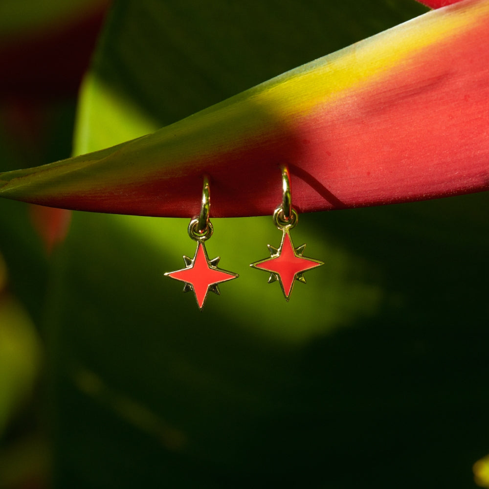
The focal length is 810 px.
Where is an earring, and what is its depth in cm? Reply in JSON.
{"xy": [201, 262], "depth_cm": 16.1}
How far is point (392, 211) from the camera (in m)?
0.202
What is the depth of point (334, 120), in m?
0.138
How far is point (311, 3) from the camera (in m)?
0.192
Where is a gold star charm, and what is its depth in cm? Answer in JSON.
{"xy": [287, 264], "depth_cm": 16.0}
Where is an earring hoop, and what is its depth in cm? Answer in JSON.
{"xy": [203, 220], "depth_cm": 15.1}
